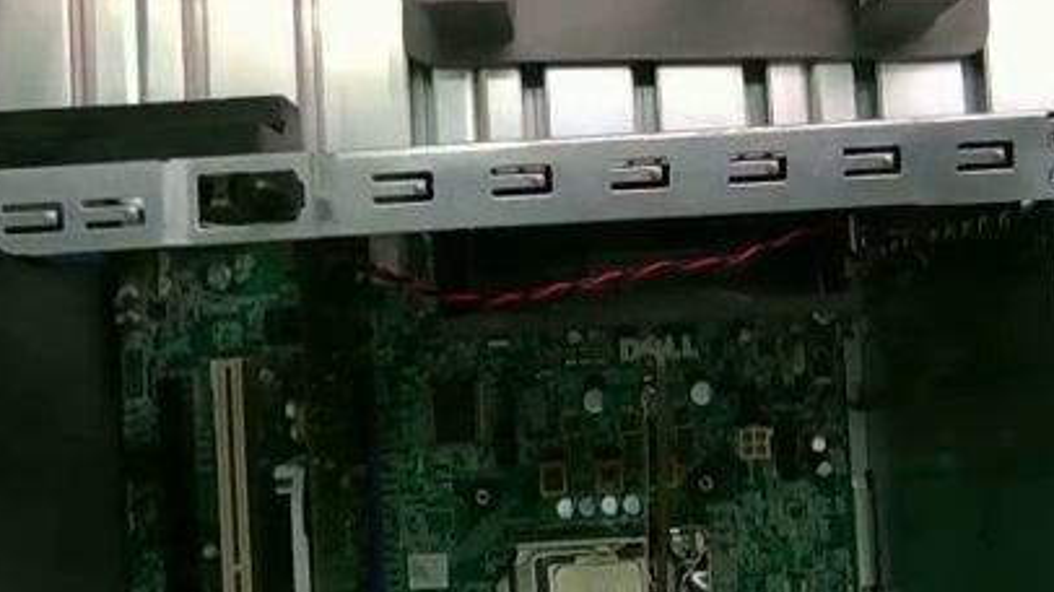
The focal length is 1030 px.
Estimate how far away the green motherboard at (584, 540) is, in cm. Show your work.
True span ≈ 24.4 cm
Edges: (132, 567), (858, 525)
Span in pixels = √((858 − 132)² + (567 − 525)²) = 727 px
Distance from the camera = focal length × true span ÷ span in pixels = 1030 × 24.4 ÷ 727 = 34.6 cm
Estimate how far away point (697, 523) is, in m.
0.346
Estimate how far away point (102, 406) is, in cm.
33.5
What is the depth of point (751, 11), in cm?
36.3
